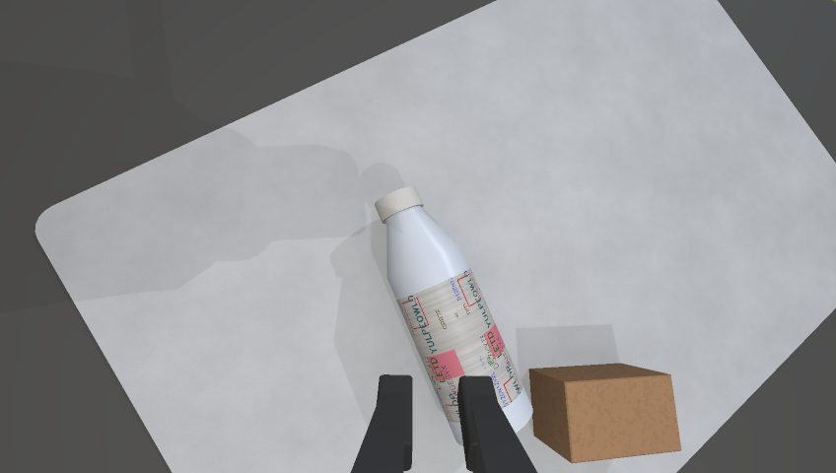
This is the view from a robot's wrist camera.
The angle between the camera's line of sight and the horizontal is 76°.
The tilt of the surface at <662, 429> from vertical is 90°.
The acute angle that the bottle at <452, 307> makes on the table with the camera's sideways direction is 66°.
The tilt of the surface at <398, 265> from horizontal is 54°.
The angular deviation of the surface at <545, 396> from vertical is 0°.
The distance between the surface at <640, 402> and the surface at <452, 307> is 5.3in.
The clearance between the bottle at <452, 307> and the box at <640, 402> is 0.6in.
